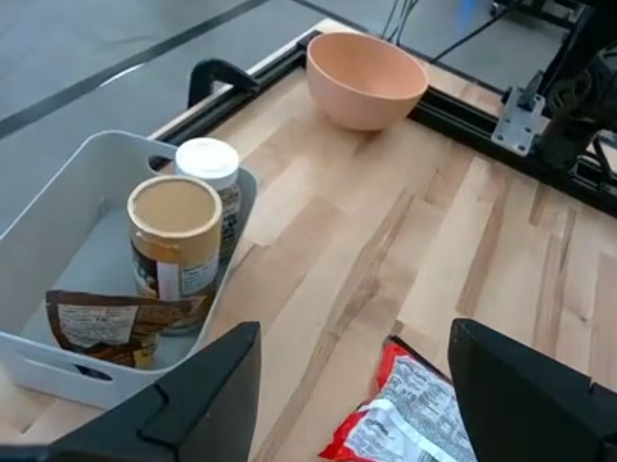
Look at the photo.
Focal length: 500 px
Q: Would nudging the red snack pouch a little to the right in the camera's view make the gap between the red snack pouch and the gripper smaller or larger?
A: Larger.
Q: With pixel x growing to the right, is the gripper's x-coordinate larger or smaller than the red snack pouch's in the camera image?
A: Smaller.
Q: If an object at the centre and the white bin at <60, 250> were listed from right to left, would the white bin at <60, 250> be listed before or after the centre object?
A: After.
